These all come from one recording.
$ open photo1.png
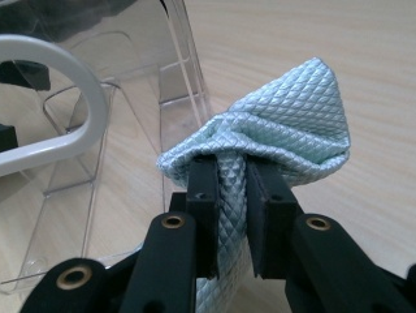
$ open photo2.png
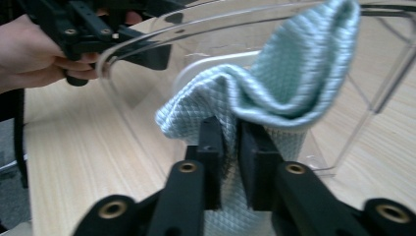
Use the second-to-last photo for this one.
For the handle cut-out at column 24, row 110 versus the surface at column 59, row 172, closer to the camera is the surface at column 59, row 172.
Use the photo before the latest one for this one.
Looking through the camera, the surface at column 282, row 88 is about 9.6 cm away.
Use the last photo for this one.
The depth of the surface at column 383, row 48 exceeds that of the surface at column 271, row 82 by 22.0 cm.
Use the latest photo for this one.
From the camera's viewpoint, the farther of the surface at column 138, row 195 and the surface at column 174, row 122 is the surface at column 138, row 195.
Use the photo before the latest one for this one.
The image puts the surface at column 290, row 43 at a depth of 31.9 cm.
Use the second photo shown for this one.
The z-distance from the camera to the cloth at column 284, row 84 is 8.4 cm.
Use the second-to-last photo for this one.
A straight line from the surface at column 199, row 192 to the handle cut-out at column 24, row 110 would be 34.8 cm long.
